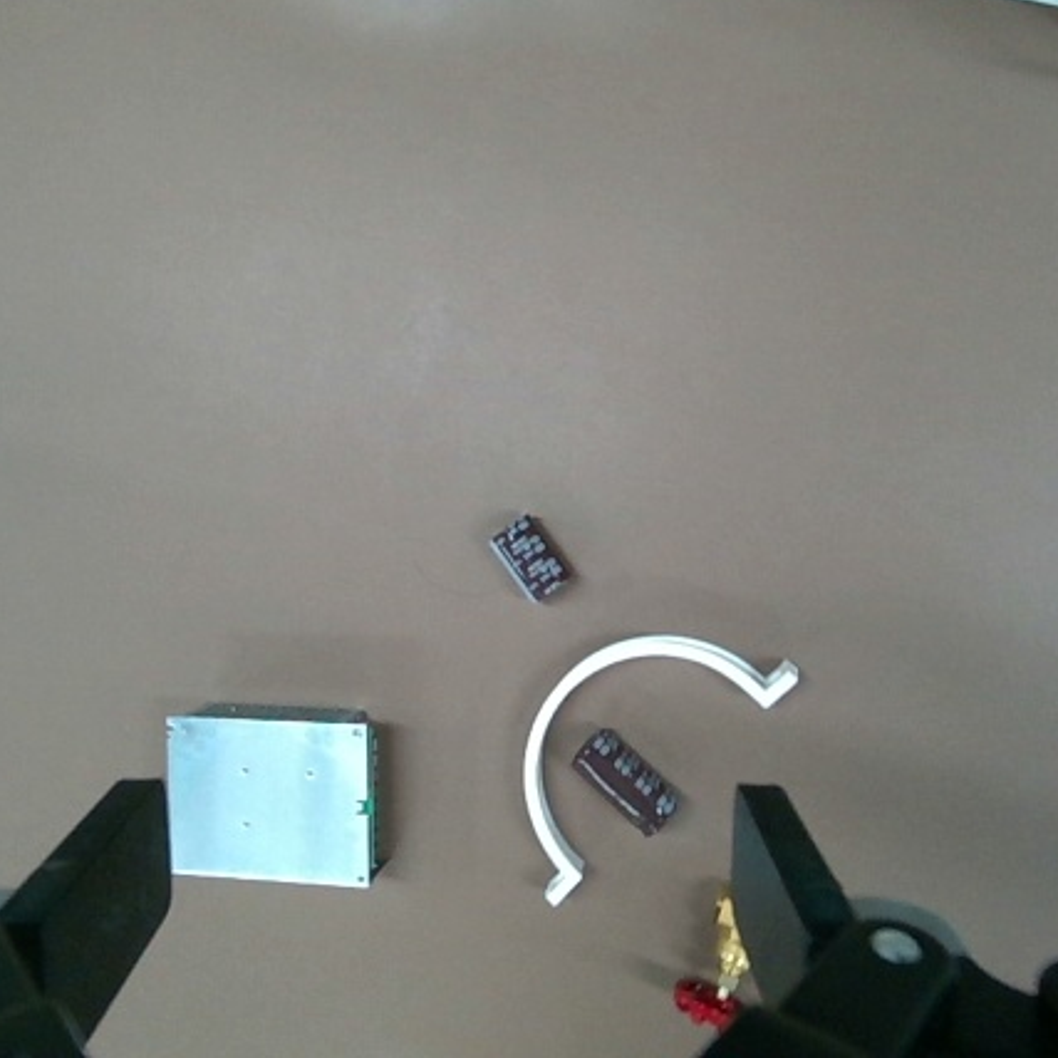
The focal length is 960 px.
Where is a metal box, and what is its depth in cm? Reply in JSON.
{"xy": [268, 784], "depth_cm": 57.9}
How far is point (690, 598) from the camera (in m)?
0.573
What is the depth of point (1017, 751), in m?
0.542
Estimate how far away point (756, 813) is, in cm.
13.9
